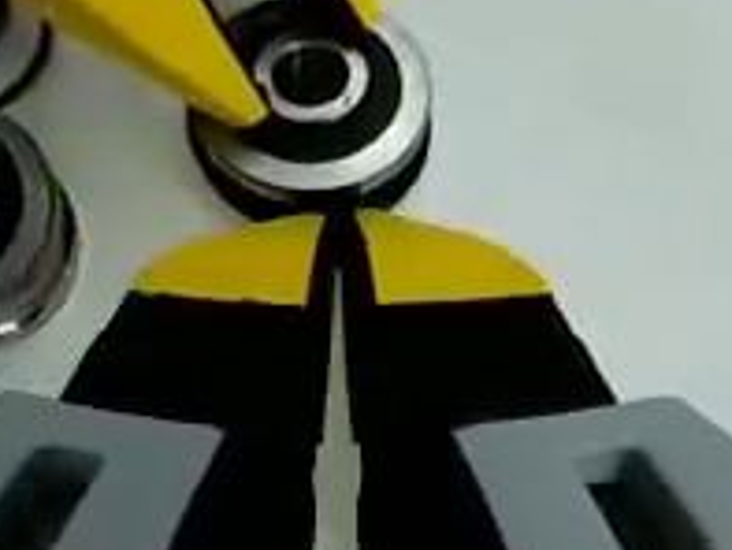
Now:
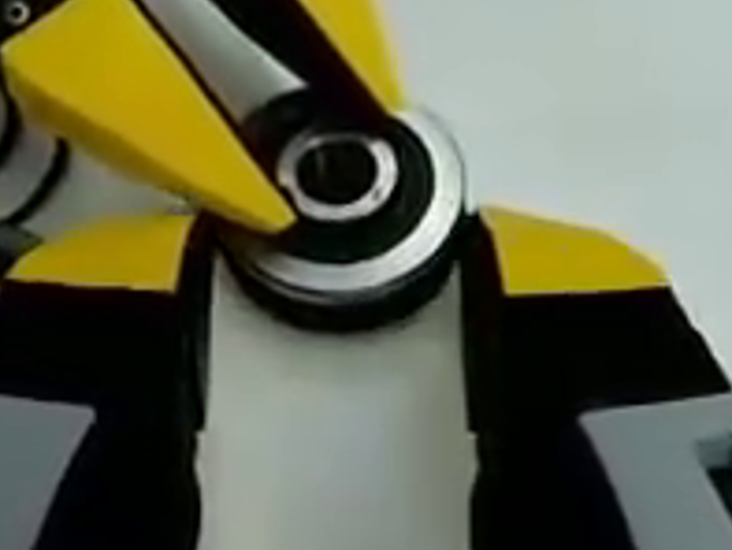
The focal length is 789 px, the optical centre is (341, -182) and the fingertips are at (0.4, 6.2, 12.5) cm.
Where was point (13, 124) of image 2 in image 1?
[0, 13]
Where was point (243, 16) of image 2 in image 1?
out of view
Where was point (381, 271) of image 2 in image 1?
[342, 174]
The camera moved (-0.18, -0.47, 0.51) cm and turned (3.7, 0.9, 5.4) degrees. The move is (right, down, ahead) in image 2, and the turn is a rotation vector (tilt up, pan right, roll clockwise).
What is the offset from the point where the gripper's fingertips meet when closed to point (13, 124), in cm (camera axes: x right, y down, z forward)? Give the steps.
Same point in image 1: (0, 13)
Lens distortion: too large to triangulate
Depth ~ 14.7 cm
Right of the camera ~ -6.9 cm
Down from the camera ~ 6.5 cm
Offset = (right, down, depth) - fingertips = (-6.9, 6.5, 14.7) - (0.4, 6.2, 12.5) = (-7.3, 0.3, 2.2) cm
Is that point where the fingertips would close? no
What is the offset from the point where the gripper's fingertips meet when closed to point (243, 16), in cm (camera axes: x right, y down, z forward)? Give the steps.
Same point in image 1: out of view, so can't triangulate
Depth ~ 13.4 cm
Right of the camera = (x - centre x) * depth / focal length = (243 - 341) * 13.4 / 789 = -1.7 cm
Down from the camera = (y - centre y) * depth / focal length = (16 - (-182)) * 13.4 / 789 = 3.4 cm
Offset = (right, down, depth) - fingertips = (-1.7, 3.4, 13.4) - (0.4, 6.2, 12.5) = (-2.1, -2.8, 0.9) cm
Is that point where the fingertips would close? no
